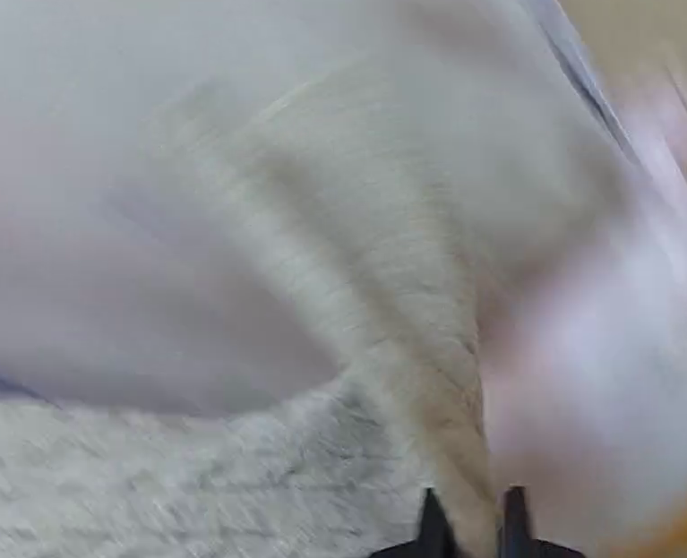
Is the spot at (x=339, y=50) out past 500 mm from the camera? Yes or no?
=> no
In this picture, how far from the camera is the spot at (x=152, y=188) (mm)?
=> 237 mm from the camera.
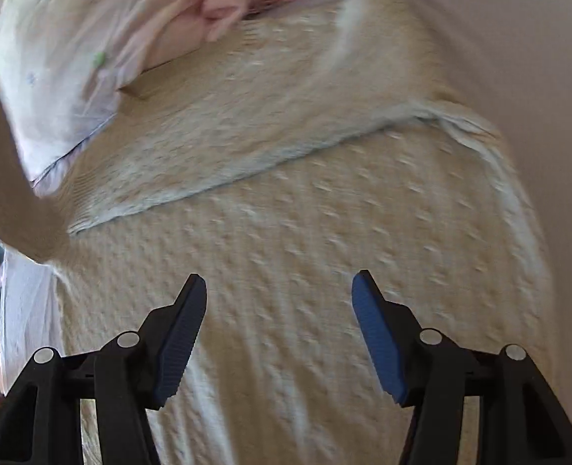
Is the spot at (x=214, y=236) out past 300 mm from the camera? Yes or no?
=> no
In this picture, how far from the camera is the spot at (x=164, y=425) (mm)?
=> 186 mm from the camera.
